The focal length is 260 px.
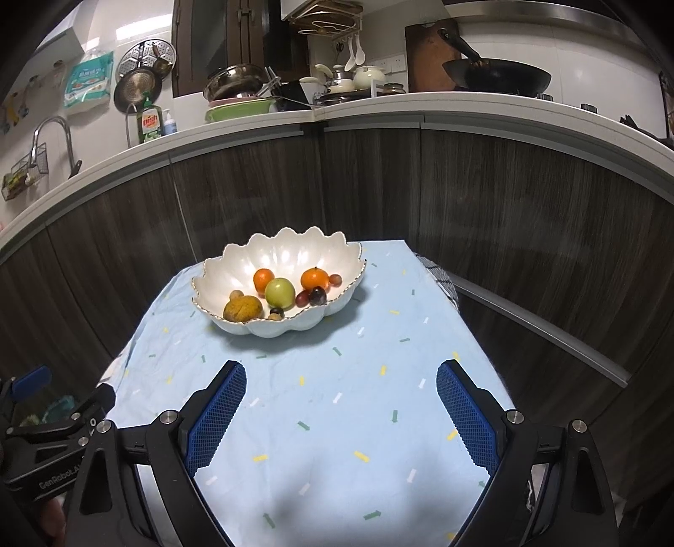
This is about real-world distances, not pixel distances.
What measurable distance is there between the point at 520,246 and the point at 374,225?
38.8 cm

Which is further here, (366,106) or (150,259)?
(150,259)

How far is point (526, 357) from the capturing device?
1.428ft

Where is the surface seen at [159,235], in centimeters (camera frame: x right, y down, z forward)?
(-46.4, -14.0, 54.1)

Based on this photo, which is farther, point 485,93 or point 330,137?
point 330,137

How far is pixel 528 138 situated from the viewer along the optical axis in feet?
0.903

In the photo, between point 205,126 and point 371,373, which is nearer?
point 371,373

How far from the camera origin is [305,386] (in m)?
0.285

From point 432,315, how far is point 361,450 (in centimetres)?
21.9

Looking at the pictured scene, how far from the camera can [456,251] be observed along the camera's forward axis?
501 millimetres

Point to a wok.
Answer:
[497, 78]

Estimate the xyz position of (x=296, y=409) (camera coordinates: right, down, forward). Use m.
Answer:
(-0.048, 0.129, 0.258)

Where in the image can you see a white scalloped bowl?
[277,252]

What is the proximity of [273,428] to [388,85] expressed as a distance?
3.872 ft

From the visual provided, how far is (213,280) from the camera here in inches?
16.40

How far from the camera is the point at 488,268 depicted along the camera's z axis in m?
0.452

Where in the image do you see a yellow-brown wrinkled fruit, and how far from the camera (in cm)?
(241, 308), 34.4 cm

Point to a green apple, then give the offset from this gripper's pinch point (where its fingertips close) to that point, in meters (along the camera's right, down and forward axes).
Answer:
[279, 292], offset (-0.091, -0.034, 0.251)

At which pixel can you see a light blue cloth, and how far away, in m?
(337,399), 0.266 m

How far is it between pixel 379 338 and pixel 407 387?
0.086 metres

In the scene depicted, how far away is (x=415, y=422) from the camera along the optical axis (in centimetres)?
23.1

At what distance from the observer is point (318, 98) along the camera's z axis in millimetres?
1028
